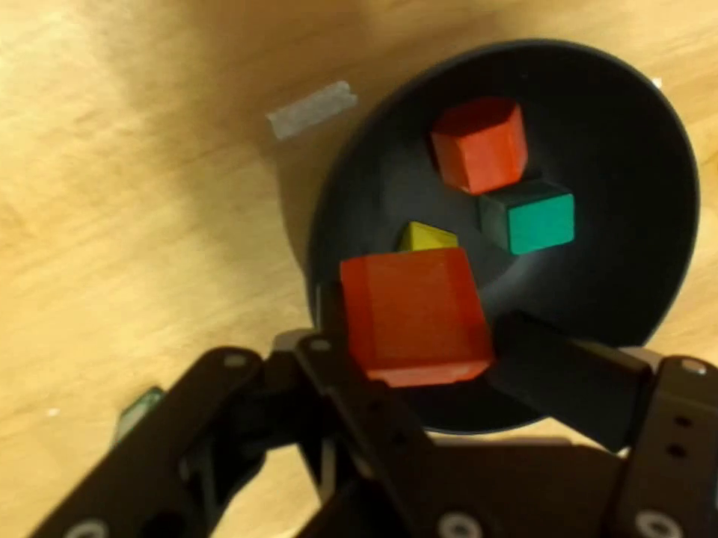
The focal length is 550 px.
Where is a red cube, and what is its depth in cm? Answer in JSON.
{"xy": [417, 302], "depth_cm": 15.5}
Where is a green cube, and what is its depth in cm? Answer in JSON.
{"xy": [540, 223], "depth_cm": 24.6}
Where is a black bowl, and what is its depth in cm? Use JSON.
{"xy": [638, 261], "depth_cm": 25.8}
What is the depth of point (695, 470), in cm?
8.0
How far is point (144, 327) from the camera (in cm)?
28.0
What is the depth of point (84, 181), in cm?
24.8
